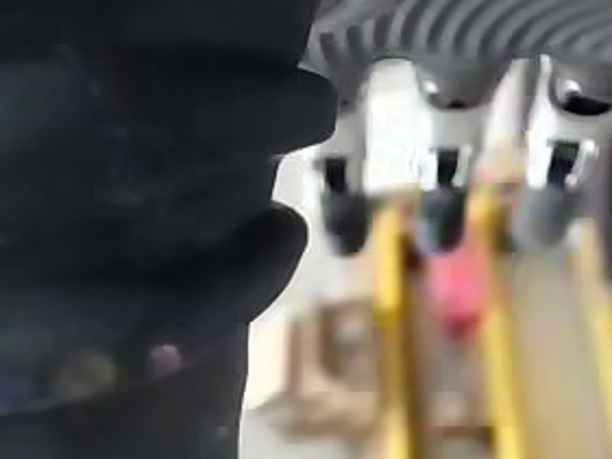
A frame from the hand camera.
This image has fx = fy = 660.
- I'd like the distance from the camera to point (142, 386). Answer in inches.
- 2.8 inches
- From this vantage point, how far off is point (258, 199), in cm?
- 7.6 centimeters
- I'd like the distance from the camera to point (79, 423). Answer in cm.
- 7.0 centimeters
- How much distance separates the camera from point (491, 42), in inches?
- 3.8 inches
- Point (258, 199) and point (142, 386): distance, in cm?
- 2.4 centimeters
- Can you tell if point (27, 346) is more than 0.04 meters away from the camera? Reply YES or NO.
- YES
